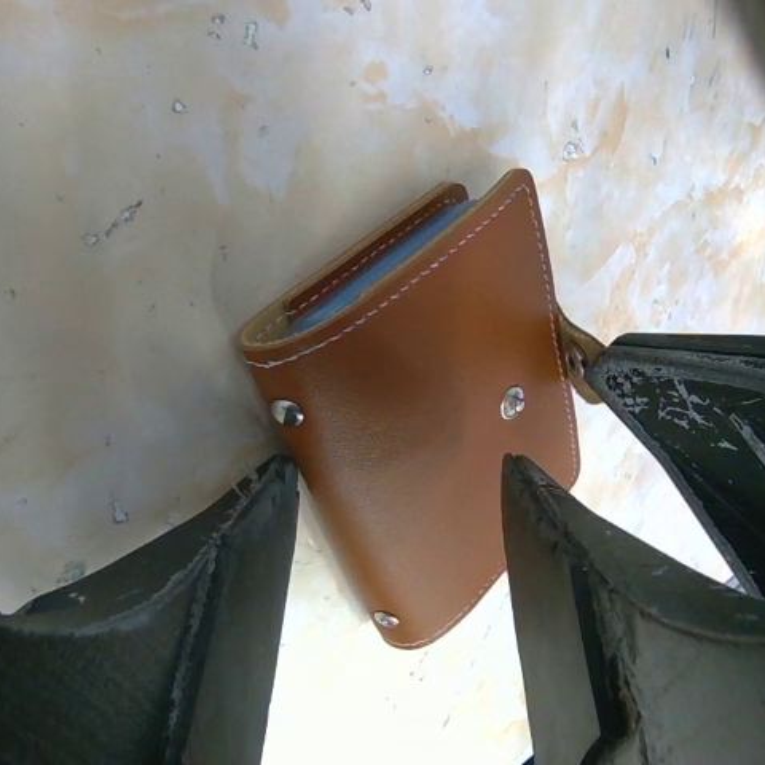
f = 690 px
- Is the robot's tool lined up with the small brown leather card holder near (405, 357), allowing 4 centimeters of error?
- yep
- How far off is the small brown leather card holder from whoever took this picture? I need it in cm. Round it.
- roughly 14 centimeters
